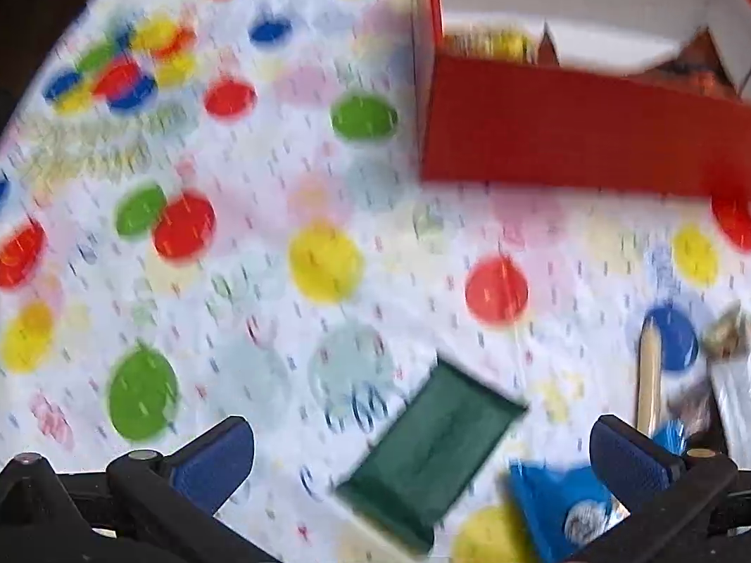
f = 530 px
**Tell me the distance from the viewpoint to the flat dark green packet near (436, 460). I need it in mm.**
238 mm

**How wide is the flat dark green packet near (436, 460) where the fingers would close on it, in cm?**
4.7 cm

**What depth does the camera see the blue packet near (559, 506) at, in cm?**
21.3 cm

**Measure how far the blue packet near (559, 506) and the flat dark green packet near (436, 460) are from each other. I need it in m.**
0.061 m

